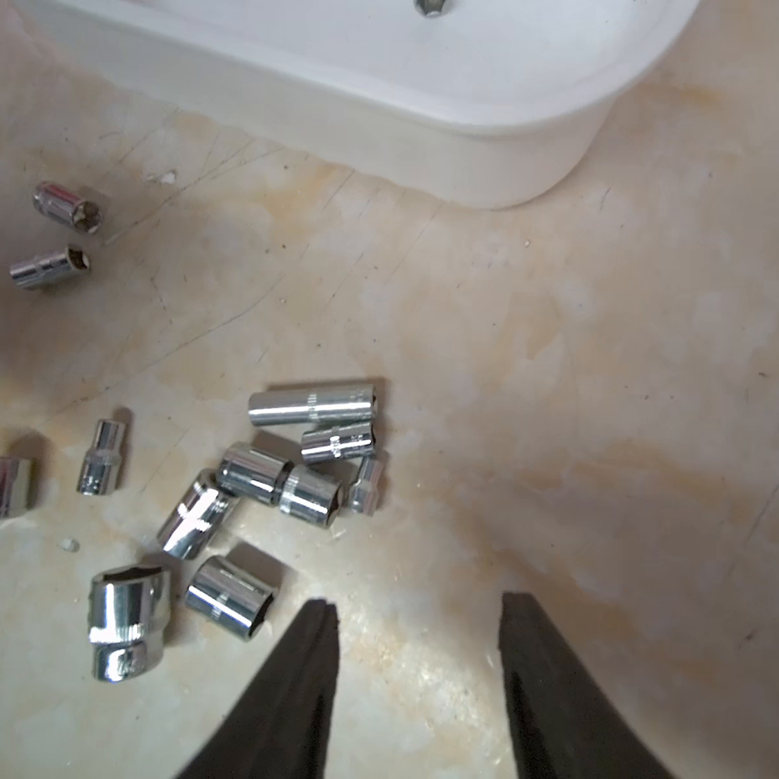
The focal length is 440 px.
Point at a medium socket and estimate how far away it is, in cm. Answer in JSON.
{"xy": [230, 596], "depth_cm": 15.0}
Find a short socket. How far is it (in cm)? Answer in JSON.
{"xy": [100, 466], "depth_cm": 16.4}
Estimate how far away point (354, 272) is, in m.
0.173
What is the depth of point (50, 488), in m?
0.175
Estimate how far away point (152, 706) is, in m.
0.161
